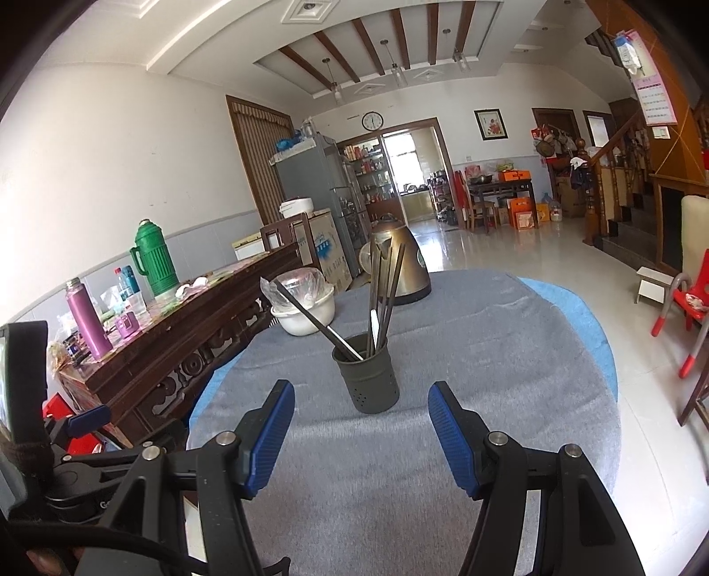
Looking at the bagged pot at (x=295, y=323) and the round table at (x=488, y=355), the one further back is the bagged pot.
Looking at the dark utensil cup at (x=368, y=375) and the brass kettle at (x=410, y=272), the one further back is the brass kettle.
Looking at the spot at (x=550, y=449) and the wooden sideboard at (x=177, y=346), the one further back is the wooden sideboard at (x=177, y=346).
